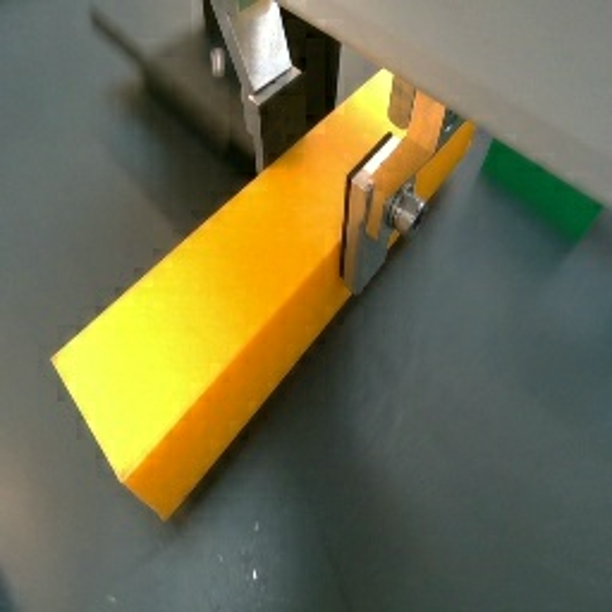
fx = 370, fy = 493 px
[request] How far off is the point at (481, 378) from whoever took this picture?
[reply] About 16 cm
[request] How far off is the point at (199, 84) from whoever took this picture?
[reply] About 24 cm
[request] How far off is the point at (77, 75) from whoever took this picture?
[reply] About 25 cm
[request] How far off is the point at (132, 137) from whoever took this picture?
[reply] About 23 cm
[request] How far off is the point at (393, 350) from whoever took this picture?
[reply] About 17 cm
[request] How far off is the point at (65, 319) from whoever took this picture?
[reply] About 17 cm
